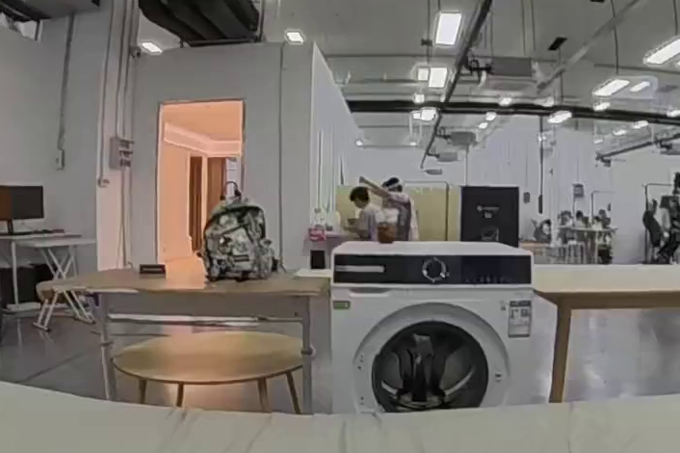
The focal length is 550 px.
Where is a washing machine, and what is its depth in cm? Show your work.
Pixel: (430, 320)
Opposite edges: (332, 327), (531, 327)
Apparent size = 531 - 332 = 199 px
Real size ≈ 57.8 cm
Distance from the camera = focal length · real size / apparent size = 550 · 57.8 / 199 = 159.7 cm
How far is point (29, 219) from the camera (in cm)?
510.4
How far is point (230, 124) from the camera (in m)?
6.82
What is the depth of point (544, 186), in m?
7.94
